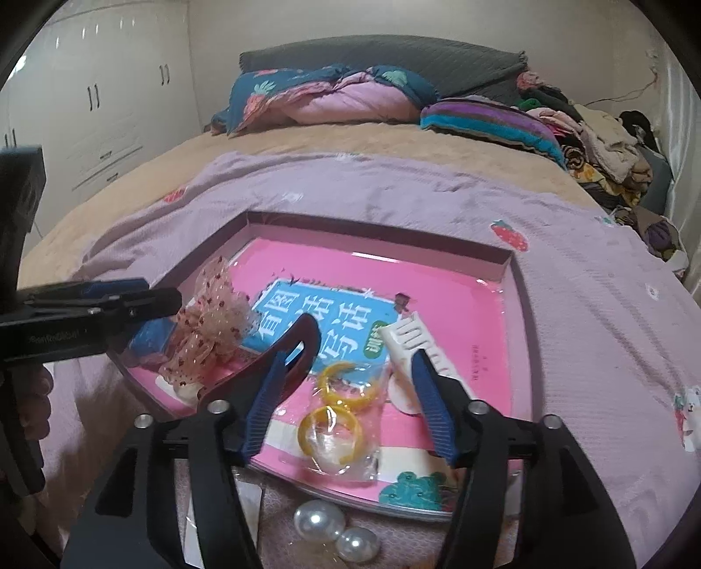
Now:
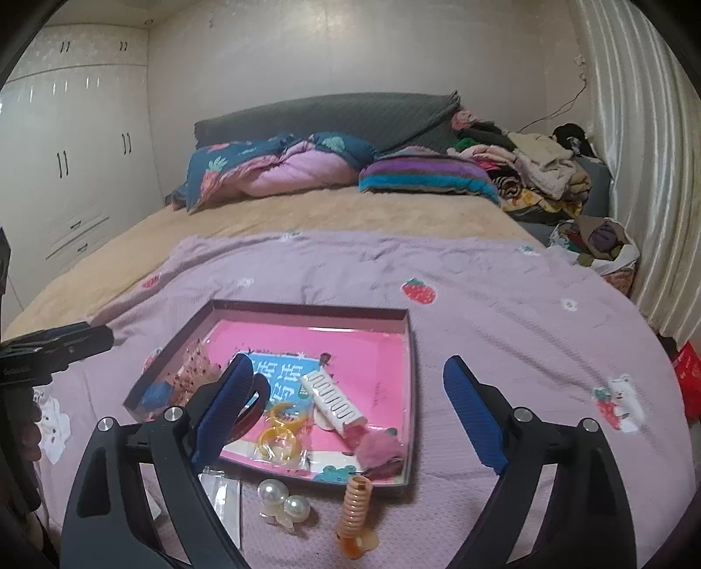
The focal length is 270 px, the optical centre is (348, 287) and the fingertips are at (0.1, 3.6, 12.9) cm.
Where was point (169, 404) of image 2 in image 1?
[168, 352]
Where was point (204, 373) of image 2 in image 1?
[222, 307]
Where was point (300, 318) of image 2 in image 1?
[366, 243]
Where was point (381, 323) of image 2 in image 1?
[475, 263]
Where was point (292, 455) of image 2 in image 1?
[354, 456]
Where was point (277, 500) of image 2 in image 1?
[328, 536]
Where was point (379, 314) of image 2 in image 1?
[474, 251]
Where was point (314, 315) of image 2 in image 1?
[386, 240]
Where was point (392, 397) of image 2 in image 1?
[495, 369]
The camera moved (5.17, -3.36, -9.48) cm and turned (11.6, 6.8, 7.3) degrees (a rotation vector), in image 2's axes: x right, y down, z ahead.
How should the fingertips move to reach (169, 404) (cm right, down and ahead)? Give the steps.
Same point in image 1: (168, 352)
Lens distortion: too large to triangulate
Estimated depth ≈ 22.7 cm
Right of the camera ≈ -19.6 cm
Down from the camera ≈ 12.8 cm
Offset = (right, down, depth) − fingertips = (-19.6, 12.8, 22.7) − (0.1, 3.6, 12.9) = (-19.7, 9.2, 9.8) cm
Between the fingers? no
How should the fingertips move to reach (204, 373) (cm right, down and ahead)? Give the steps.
Same point in image 1: (222, 307)
Lens distortion: too large to triangulate
Estimated depth ≈ 25.1 cm
Right of the camera ≈ -15.5 cm
Down from the camera ≈ 9.3 cm
Offset = (right, down, depth) − fingertips = (-15.5, 9.3, 25.1) − (0.1, 3.6, 12.9) = (-15.6, 5.7, 12.2) cm
Between the fingers? no
